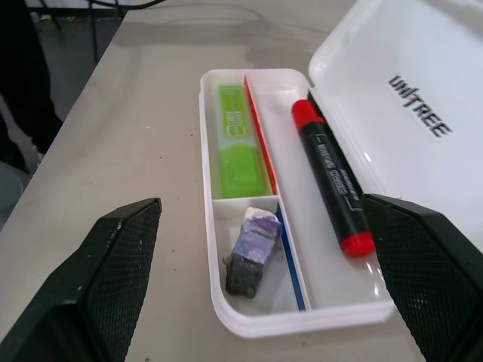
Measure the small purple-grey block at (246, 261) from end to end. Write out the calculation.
Actual size: about 4.4 cm
Edge pixels: (233, 294), (268, 211)
Size in pixels = sqrt((268 - 233)^2 + (294 - 211)^2) = 90 px
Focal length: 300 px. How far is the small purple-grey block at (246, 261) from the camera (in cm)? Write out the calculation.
Depth = focal length * actual size / size in pixels = 300 * 4.4 / 90 = 14.7 cm
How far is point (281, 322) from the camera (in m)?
0.12
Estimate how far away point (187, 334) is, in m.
0.13
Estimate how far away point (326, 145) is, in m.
0.19
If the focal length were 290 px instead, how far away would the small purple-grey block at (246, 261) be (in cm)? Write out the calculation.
Depth = focal length * actual size / size in pixels = 290 * 4.4 / 90 = 14.2 cm
